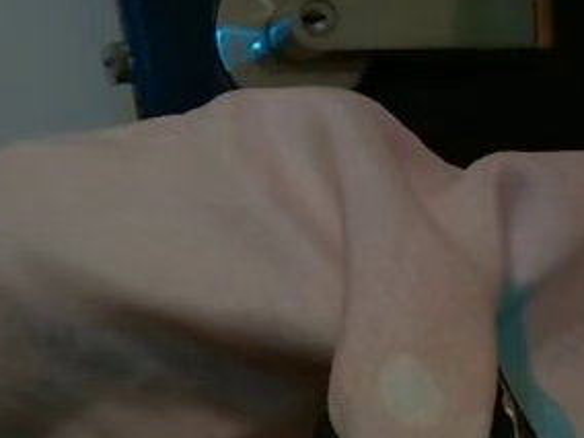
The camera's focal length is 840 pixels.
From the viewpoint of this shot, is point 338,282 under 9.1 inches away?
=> yes
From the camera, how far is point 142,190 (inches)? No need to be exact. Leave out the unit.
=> 5
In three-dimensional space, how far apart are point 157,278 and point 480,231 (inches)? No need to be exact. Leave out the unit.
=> 2
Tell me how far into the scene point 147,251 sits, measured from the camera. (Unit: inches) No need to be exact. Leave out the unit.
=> 5
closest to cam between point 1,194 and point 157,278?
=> point 157,278
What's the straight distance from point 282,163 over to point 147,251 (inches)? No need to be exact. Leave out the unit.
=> 1
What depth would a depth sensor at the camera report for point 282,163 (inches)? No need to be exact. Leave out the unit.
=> 5
